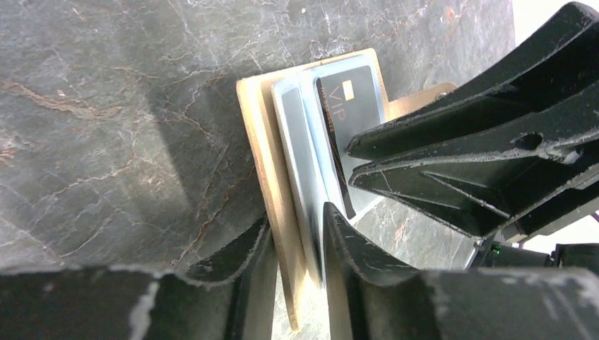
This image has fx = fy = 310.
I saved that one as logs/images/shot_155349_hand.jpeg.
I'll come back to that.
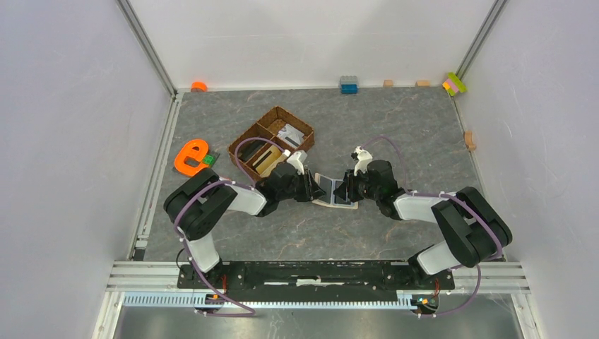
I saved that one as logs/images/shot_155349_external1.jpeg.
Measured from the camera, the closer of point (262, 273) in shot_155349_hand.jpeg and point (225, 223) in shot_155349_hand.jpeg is point (262, 273) in shot_155349_hand.jpeg.
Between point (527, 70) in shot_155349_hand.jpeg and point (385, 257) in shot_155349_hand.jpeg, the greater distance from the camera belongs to point (527, 70) in shot_155349_hand.jpeg.
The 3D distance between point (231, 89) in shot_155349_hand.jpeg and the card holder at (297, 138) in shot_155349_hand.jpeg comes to 44 millimeters.
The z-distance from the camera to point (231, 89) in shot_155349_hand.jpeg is 142 millimeters.
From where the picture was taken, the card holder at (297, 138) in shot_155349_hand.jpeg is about 124 millimeters away.
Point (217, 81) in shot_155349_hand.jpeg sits 137 millimeters from the camera.
